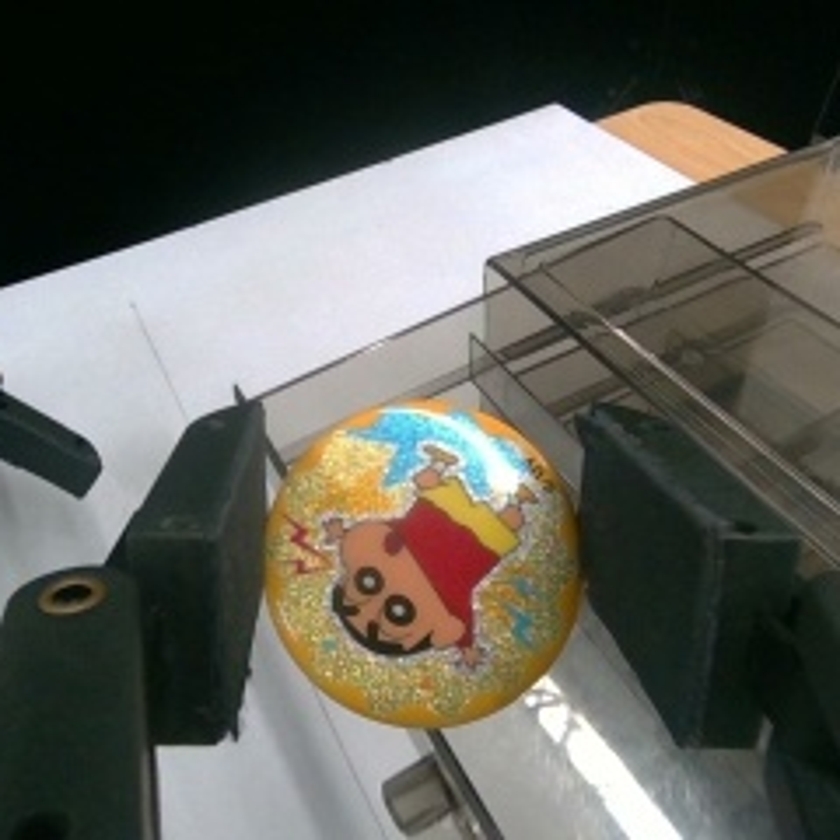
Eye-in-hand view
Give me the width of the round orange glitter badge, please. Width-wise, the round orange glitter badge comes in at 36 millimeters.
